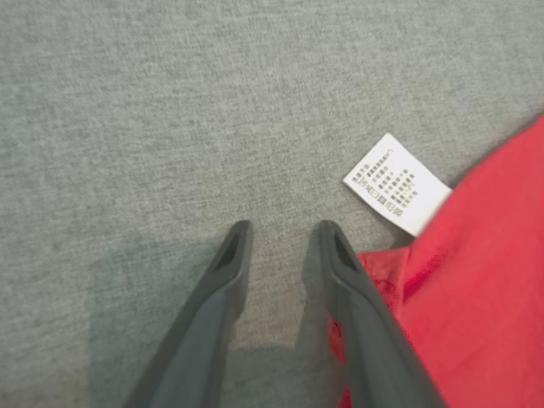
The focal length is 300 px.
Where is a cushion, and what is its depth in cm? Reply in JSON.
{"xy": [65, 155], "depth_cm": 8.3}
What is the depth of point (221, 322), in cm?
7.1
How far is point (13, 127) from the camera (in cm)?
8.1
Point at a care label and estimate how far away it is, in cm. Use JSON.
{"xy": [397, 185], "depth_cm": 10.8}
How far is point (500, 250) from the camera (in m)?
0.118
